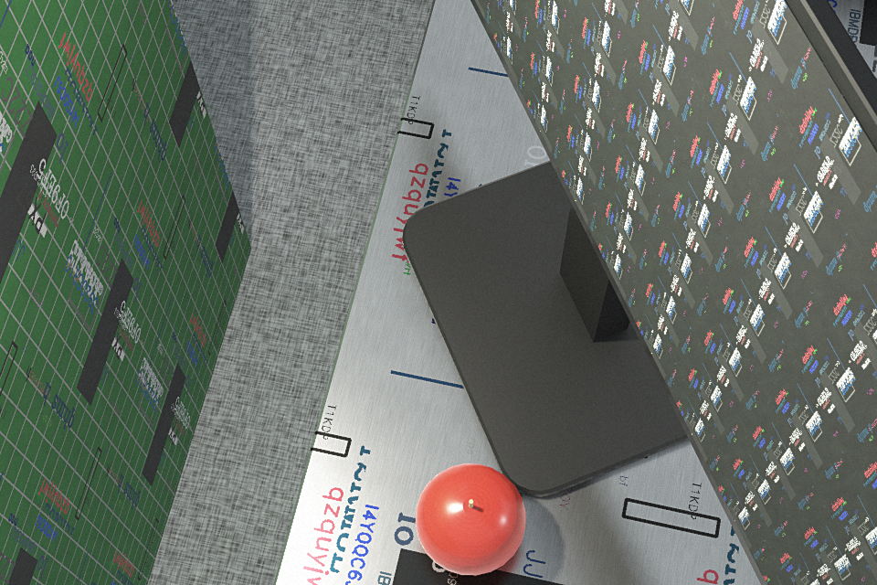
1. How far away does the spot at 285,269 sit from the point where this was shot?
1.820 m.
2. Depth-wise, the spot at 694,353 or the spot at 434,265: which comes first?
The spot at 694,353.
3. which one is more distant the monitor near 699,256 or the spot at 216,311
The spot at 216,311.
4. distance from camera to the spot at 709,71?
0.535 m.
